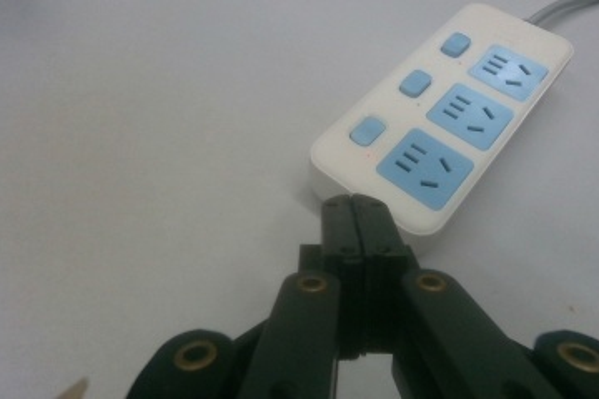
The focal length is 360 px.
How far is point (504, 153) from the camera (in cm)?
20.7
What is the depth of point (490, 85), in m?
0.19
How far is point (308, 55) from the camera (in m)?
0.25
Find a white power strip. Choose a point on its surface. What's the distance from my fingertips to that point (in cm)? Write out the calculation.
Where the fingertips would meet: at (347, 220), depth ~ 11.2 cm
White power strip: at (408, 150), depth ~ 17.0 cm
Forward = object depth - fingertip depth = 17.0 - 11.2 = 5.8 cm
Right of the fingertips ~ 3.3 cm
Down from the fingertips ~ -2.9 cm
Distance = sqrt(forward**2 + right**2 + down**2) = sqrt(5.8**2 + 3.3**2 + (-2.9)**2) = 7.3 cm
